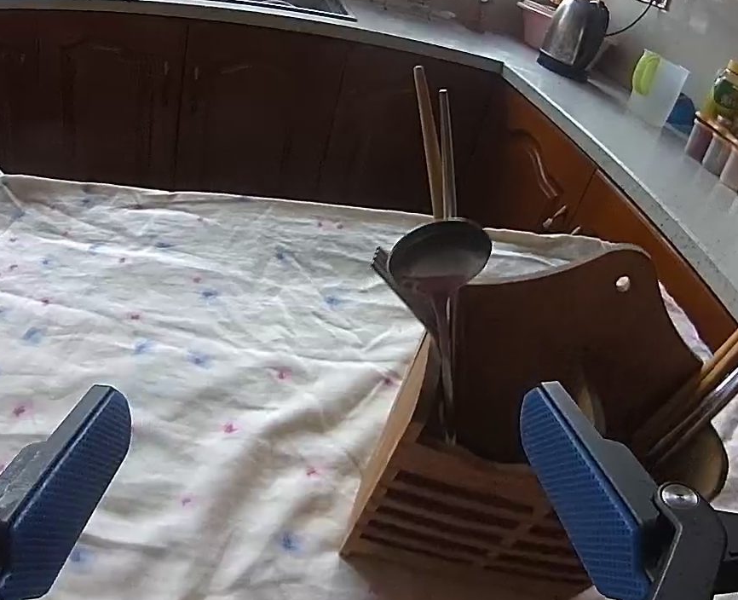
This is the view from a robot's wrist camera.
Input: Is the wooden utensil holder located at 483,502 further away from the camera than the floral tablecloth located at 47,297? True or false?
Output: false
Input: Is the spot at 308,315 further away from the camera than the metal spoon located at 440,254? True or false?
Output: true
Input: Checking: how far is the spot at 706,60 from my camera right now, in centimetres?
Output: The spot at 706,60 sits about 107.2 cm away.
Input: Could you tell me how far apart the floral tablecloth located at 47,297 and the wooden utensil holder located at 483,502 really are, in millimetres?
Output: ~315 mm
